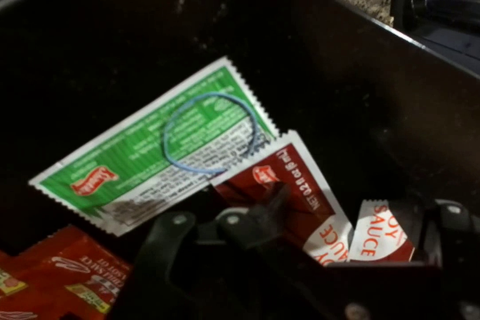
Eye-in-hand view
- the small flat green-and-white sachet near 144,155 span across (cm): 4.4
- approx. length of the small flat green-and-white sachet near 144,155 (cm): 9.5
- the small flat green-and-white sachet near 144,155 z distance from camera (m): 0.135
